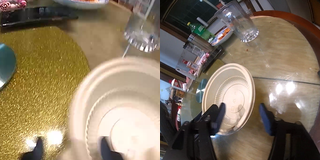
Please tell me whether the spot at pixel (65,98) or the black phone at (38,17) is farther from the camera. black phone at (38,17)
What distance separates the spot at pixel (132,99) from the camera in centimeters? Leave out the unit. 17.4
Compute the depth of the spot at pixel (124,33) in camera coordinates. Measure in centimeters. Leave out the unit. 30.2
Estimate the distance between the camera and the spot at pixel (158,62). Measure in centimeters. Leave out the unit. 32.1
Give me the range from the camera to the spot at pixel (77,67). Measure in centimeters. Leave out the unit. 21.6
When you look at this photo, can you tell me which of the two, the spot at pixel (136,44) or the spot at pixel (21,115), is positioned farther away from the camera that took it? spot at pixel (136,44)
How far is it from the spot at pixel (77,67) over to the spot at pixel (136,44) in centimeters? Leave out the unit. 15.5
